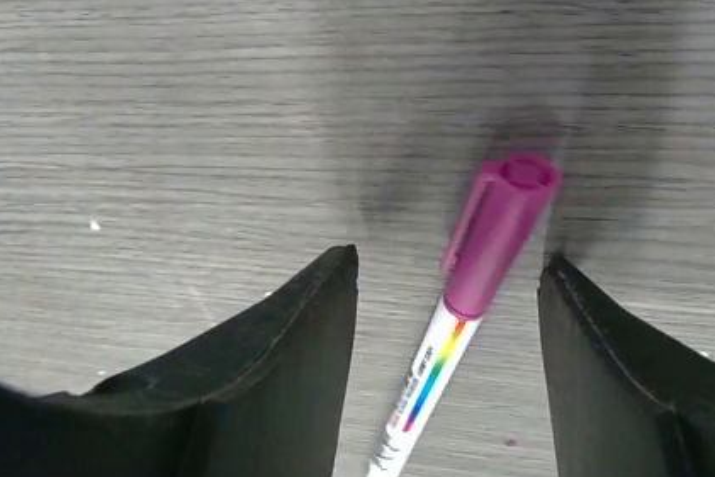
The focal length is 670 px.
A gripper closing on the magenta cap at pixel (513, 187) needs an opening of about 1.4 cm.
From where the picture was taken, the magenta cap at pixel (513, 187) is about 12.7 cm away.
